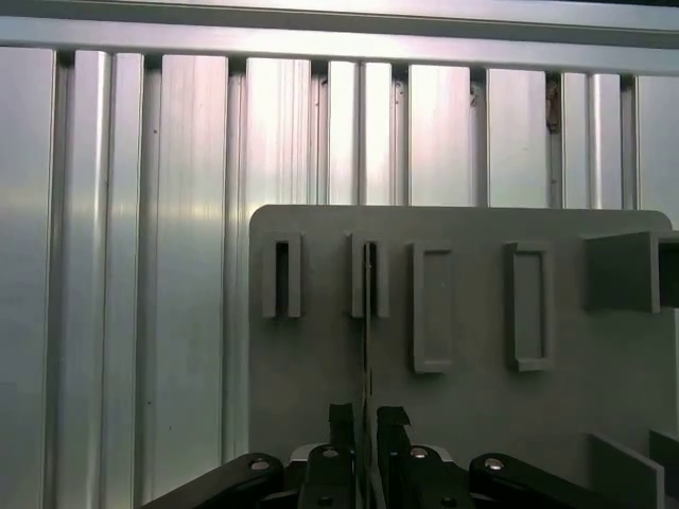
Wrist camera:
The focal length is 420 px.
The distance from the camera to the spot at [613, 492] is 18.3 cm.
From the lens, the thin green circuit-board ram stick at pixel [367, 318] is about 17.0 cm away.
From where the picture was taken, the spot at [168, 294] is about 19.6 cm away.
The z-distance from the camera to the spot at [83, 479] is 19.0 cm.
